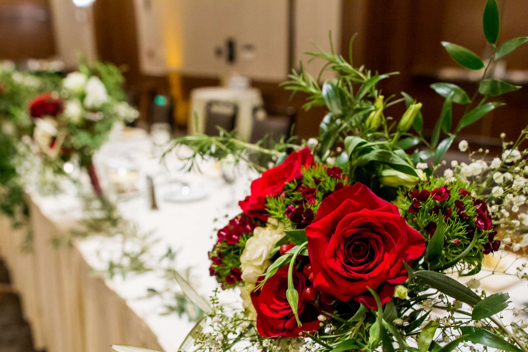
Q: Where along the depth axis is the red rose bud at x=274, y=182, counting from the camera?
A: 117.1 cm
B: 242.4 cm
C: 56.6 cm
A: C
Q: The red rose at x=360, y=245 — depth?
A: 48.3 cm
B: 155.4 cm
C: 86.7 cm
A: A
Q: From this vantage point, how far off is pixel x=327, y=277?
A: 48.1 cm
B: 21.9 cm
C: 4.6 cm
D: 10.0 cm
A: A
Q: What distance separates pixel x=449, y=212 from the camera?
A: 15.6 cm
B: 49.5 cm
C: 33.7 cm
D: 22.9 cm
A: B
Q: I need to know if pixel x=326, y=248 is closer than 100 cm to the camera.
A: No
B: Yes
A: B
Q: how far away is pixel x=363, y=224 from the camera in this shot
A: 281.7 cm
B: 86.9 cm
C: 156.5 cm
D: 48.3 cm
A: D
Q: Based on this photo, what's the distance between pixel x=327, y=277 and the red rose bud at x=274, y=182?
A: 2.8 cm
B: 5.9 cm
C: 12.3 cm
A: C
